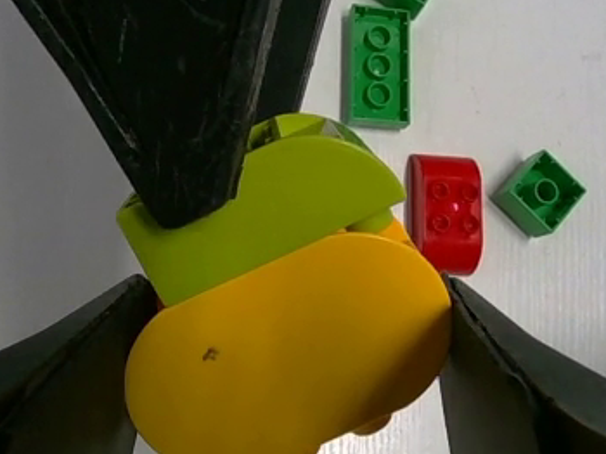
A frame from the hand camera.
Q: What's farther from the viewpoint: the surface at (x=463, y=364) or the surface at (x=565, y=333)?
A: the surface at (x=565, y=333)
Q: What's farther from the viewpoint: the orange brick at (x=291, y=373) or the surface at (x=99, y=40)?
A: the orange brick at (x=291, y=373)
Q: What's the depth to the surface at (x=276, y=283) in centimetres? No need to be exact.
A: 12 cm
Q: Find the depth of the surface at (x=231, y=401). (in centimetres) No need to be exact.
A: 13 cm
